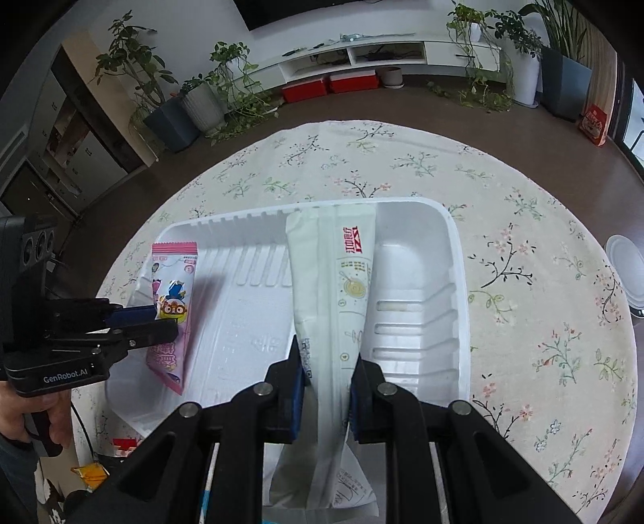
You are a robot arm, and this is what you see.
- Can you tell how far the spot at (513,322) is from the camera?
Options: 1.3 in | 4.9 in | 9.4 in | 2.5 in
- 4.9 in
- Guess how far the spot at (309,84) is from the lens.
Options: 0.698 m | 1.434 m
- 1.434 m
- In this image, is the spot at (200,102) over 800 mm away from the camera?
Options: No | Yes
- Yes
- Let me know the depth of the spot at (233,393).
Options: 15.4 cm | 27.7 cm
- 15.4 cm
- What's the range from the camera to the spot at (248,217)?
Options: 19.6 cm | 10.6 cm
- 19.6 cm
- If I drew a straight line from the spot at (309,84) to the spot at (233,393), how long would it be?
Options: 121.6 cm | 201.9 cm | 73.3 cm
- 201.9 cm
